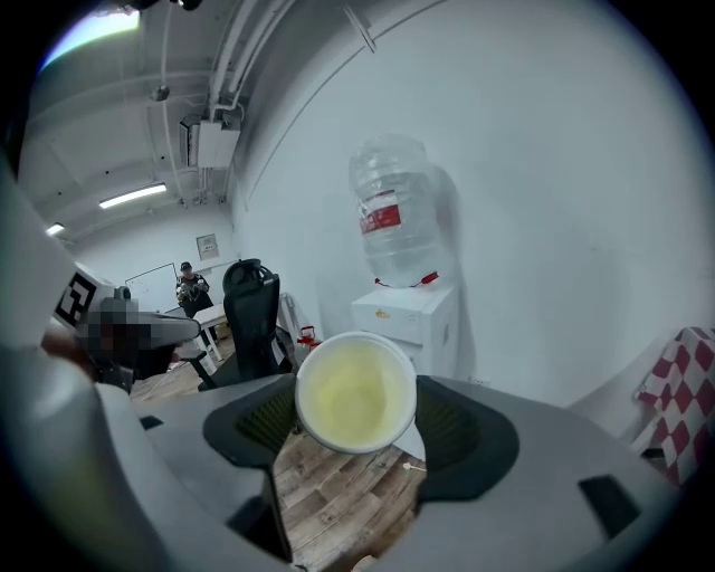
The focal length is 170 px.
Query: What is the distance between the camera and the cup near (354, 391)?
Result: 3.6 in.
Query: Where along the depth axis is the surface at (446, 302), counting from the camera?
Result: 17.6 in.
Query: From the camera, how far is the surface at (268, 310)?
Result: 36.1 in.
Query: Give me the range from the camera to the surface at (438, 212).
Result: 21.2 in.
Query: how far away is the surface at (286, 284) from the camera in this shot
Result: 65.4 in.
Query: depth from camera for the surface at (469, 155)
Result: 15.8 in.
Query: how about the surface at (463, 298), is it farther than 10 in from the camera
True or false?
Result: True.
